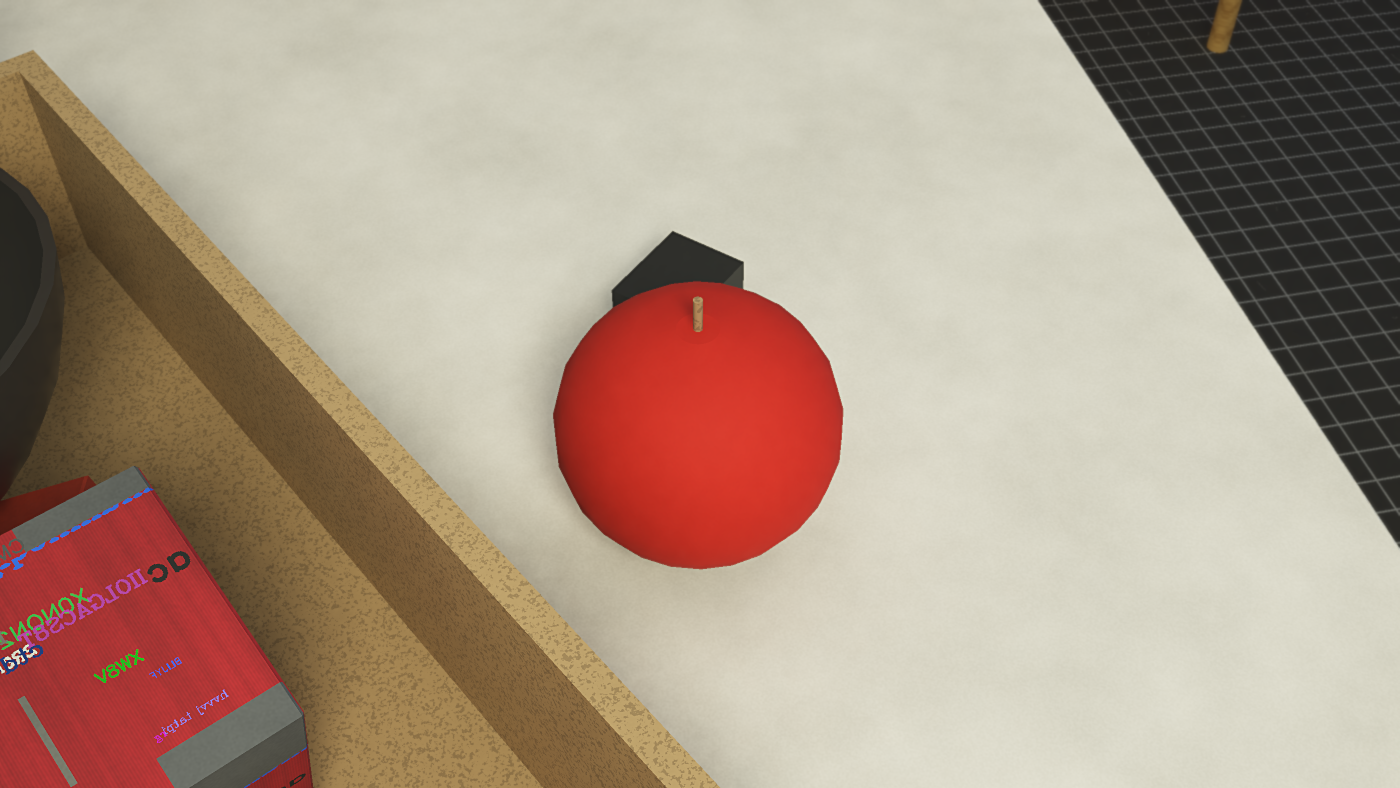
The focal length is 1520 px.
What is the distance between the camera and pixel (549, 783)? 37.5cm
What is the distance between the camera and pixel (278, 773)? 31.2cm
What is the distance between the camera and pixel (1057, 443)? 46.4cm
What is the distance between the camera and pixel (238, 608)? 41.9cm
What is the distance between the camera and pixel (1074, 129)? 57.3cm
